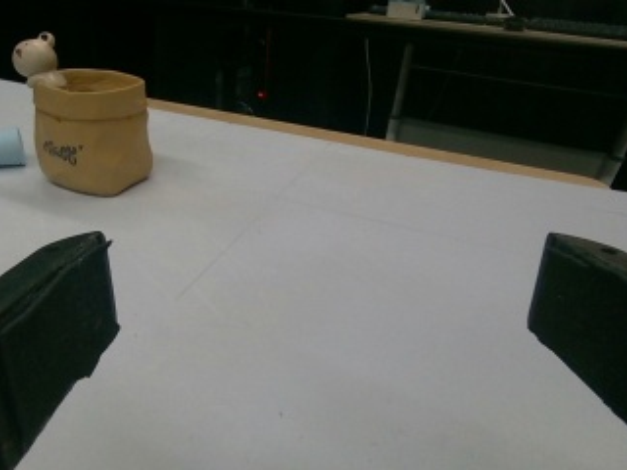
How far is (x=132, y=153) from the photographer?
0.306 m

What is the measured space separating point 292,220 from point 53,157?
17.9cm

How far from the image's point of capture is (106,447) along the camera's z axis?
0.485 feet

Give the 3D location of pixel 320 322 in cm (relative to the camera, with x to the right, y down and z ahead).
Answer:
(0.3, 4.4, 21.6)

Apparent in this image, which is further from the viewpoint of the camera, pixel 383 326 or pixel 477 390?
pixel 383 326

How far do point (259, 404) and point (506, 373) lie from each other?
0.373ft

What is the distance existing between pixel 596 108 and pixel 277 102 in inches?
49.19

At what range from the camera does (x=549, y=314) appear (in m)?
0.088

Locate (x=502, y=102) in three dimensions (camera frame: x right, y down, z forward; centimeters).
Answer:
(69.6, -48.9, 161.6)

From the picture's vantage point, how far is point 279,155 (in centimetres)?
40.9

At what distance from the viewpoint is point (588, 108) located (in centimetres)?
152.4

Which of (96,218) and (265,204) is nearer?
(96,218)

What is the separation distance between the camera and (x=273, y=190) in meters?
0.342

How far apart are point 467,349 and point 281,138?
0.312 meters

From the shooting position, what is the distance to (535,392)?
0.192 meters

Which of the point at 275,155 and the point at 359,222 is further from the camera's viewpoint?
the point at 275,155

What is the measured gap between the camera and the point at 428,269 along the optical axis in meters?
0.266

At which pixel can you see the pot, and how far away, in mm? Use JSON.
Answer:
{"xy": [93, 128], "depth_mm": 279}
